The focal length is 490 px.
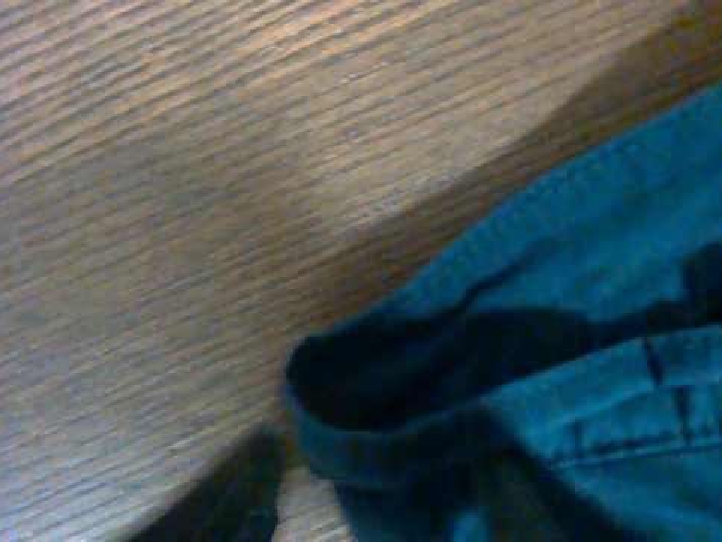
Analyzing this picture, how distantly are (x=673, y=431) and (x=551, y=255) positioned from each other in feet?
0.143

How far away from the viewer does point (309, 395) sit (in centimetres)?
9.3

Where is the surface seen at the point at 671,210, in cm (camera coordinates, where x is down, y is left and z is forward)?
(-1.2, -6.3, 9.5)

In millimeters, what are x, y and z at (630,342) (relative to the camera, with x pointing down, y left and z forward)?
(14, -54, 96)

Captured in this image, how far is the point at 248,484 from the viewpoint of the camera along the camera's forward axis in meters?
0.076

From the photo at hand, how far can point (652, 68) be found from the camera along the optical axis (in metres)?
0.101

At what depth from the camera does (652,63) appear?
0.101 meters

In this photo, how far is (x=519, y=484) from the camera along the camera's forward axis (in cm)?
7.1

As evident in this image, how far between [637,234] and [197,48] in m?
0.094

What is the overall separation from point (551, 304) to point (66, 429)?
98 millimetres

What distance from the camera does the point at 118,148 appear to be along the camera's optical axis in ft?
0.309

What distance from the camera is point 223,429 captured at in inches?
3.89

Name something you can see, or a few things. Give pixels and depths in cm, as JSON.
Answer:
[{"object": "shorts", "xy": [623, 286], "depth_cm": 9.6}]

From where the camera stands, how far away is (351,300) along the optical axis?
3.90 inches

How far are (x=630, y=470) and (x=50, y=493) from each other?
0.379 ft
